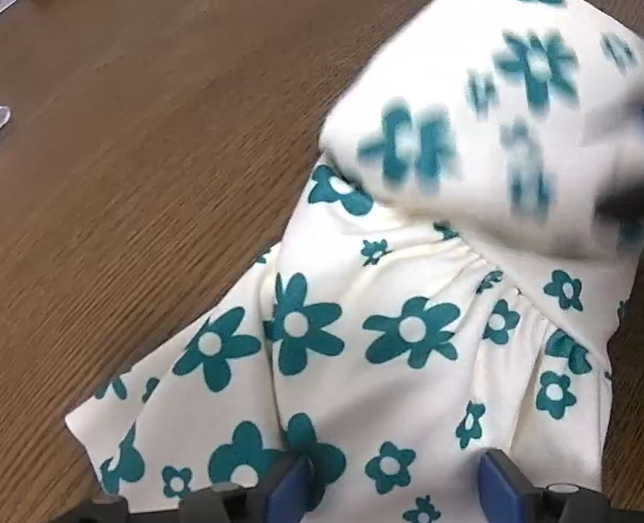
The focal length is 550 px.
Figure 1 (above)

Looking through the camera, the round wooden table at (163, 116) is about 0.276 m away.
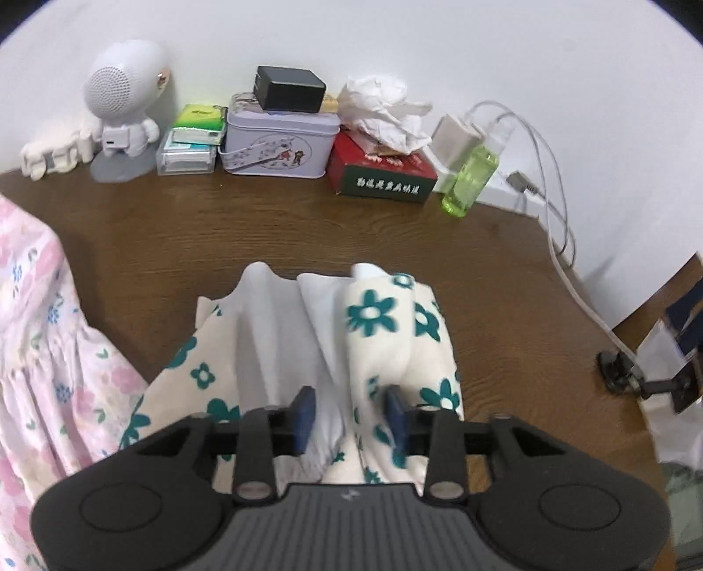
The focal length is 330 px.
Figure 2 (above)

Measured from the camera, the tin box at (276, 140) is 0.256 m away.
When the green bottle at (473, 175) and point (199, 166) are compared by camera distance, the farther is the green bottle at (473, 175).
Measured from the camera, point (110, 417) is 0.119 m away.
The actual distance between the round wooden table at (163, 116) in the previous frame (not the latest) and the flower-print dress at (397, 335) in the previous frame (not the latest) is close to 0.189 m.
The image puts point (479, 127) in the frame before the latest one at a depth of 0.167 m.
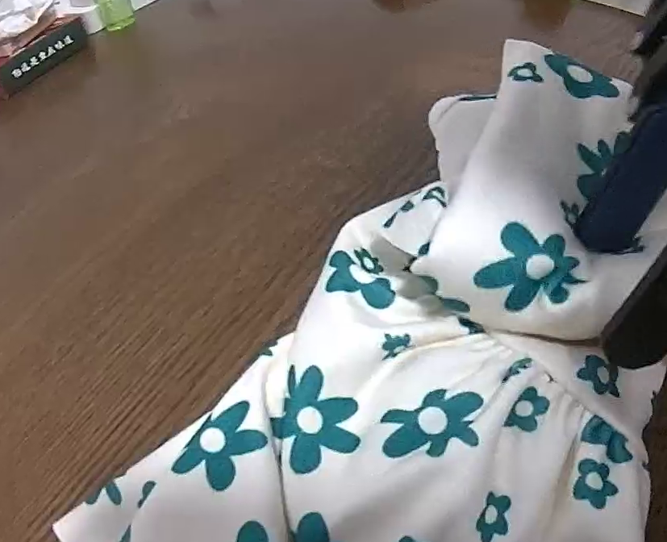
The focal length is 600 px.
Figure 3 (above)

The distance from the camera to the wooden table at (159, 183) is 0.320 m.
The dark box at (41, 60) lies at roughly 0.523 m from the camera.
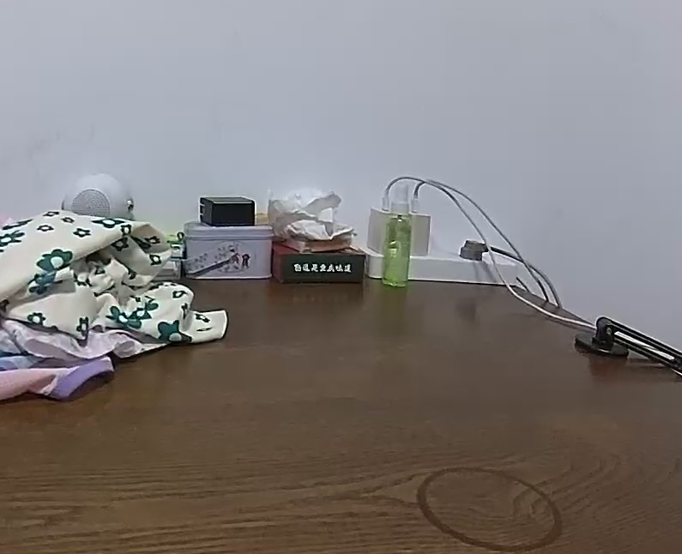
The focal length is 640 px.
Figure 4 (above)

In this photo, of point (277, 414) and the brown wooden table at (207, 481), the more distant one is point (277, 414).
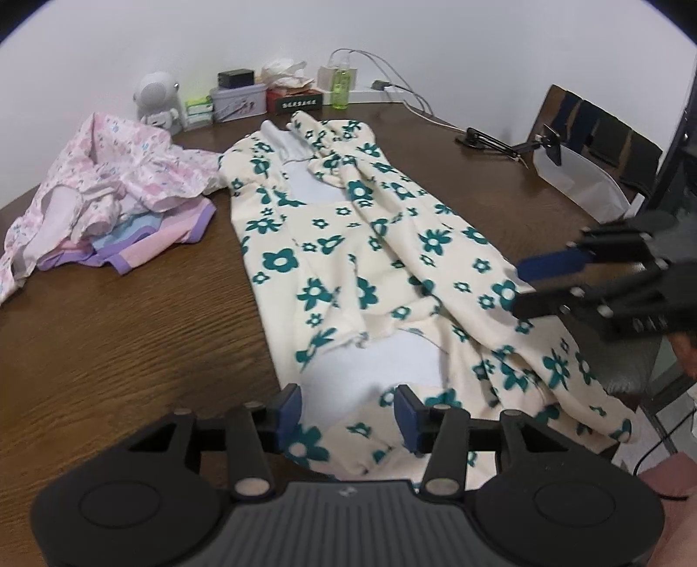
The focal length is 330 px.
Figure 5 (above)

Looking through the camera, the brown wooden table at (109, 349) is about 0.194 m away.
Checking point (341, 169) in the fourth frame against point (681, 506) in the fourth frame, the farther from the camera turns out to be point (341, 169) in the fourth frame.
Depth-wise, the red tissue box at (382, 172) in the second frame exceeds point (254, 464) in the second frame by 0.220 m.
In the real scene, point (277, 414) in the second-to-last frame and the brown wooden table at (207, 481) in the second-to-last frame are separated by 0.094 m, point to point.
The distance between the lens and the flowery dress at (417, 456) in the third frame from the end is 0.150 m.
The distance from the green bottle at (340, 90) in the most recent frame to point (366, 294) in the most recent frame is 0.539 m.
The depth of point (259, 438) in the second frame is 0.079 m.
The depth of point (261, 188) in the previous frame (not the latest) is 0.825 m.
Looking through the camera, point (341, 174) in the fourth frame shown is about 0.849 m away.
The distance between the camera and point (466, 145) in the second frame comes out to 0.310 m.
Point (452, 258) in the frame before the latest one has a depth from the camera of 0.853 m.
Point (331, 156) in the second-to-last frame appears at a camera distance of 0.841 m.
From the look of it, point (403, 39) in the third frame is 0.410 m from the camera.
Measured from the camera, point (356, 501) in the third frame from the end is 0.146 m away.
